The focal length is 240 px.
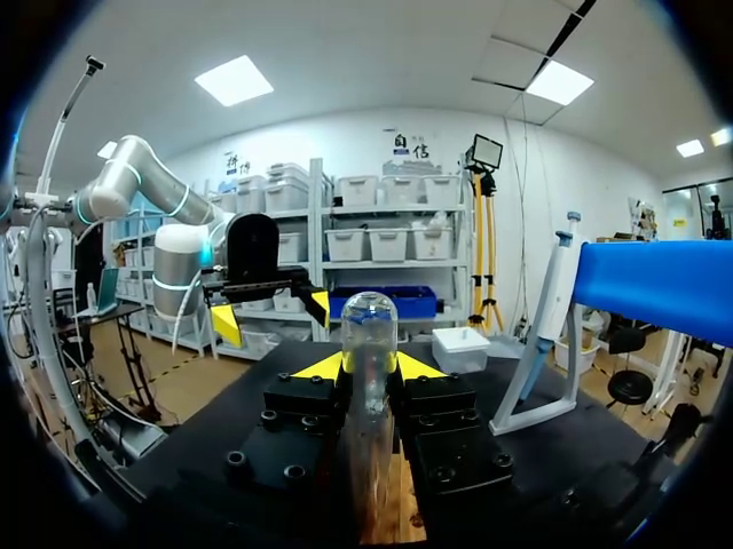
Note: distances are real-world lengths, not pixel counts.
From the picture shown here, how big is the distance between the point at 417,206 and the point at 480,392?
59.80 inches

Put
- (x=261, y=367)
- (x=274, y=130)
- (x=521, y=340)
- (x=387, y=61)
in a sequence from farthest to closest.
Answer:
(x=274, y=130) → (x=521, y=340) → (x=387, y=61) → (x=261, y=367)

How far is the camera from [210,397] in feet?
4.293

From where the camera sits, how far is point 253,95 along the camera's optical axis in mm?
1712

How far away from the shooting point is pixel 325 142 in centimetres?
231.2

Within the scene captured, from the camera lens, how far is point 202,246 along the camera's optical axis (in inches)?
13.61

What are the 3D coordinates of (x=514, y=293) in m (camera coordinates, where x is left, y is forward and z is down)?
(-1.505, 2.214, 0.277)

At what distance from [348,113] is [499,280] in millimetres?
2412

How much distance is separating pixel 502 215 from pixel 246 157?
9.656 feet

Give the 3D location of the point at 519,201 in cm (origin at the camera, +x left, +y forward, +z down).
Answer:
(-157.5, 216.4, -69.5)

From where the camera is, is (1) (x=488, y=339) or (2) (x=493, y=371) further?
(1) (x=488, y=339)

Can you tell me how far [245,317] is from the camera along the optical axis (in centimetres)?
231.7

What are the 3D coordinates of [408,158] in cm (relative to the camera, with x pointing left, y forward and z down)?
(-37.0, 225.2, -109.8)

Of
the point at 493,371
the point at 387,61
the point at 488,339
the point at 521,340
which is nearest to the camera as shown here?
the point at 493,371

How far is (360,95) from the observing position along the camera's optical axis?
2010 millimetres

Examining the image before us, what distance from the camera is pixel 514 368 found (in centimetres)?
43.0

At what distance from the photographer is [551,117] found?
6.085 feet

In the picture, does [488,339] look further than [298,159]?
No

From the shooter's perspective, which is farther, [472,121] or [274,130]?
[274,130]

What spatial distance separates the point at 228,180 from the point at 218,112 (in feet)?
2.838

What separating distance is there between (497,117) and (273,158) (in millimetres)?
2642

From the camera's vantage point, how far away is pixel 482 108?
6.752 feet

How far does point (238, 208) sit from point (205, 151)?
162.0 cm
